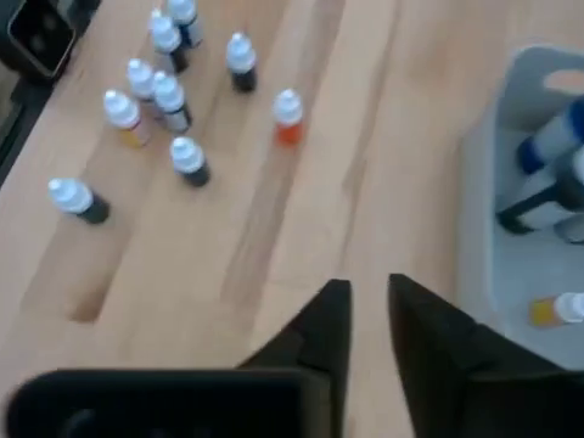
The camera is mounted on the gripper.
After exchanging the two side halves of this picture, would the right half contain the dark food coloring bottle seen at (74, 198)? yes
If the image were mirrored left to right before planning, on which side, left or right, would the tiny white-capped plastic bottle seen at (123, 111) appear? right
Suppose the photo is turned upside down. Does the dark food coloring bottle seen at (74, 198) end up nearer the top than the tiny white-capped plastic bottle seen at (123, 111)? yes
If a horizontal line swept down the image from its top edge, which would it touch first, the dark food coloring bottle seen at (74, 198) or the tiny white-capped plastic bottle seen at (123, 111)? the tiny white-capped plastic bottle
